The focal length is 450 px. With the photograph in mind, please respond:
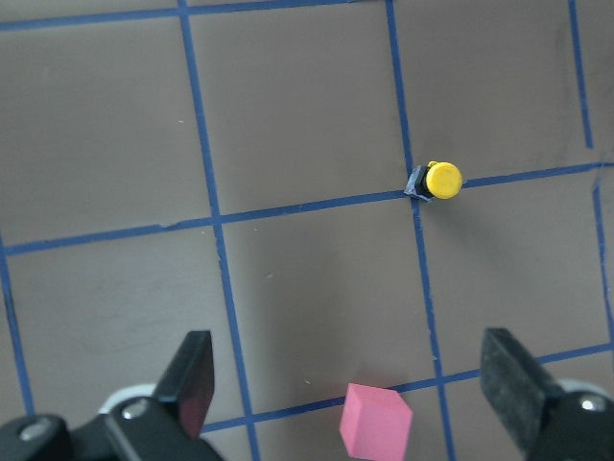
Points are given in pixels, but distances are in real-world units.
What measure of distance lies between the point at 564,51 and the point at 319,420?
1.806 feet

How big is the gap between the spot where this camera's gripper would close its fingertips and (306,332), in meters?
0.386

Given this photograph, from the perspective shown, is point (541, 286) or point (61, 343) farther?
point (541, 286)

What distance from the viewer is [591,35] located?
569 mm

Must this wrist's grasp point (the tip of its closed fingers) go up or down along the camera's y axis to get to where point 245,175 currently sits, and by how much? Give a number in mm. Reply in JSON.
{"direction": "up", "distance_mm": 101}

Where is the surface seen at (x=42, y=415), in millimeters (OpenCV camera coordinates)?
(-59, 40, 96)

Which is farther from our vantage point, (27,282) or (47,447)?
(27,282)

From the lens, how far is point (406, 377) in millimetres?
552

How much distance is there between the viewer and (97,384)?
0.507 metres

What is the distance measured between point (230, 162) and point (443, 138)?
0.848ft

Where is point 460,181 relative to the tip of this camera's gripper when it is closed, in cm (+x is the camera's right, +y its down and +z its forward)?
(14.2, -8.8, 31.5)

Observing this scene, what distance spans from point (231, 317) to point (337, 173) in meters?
0.210

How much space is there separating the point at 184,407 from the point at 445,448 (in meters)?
0.540

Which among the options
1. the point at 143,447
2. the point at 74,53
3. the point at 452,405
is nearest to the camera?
the point at 143,447

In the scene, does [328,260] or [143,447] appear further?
[328,260]

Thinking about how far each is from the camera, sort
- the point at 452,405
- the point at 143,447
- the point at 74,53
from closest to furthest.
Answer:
the point at 143,447
the point at 74,53
the point at 452,405

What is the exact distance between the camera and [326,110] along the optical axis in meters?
0.529

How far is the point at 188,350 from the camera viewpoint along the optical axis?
0.128m

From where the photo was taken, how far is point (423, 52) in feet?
1.775

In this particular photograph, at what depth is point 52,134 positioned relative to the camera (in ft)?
1.613

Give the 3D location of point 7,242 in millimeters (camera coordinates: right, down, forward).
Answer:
(-337, 15, 490)

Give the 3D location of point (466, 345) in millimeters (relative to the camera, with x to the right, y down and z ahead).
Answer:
(190, 145, 561)

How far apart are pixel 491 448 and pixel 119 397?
18.10 inches

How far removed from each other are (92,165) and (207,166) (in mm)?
125

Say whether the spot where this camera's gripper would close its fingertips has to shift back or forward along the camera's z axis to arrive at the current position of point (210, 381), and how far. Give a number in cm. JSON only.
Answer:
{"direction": "back", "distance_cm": 1.9}

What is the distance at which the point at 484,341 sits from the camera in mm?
142

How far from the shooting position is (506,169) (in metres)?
0.560
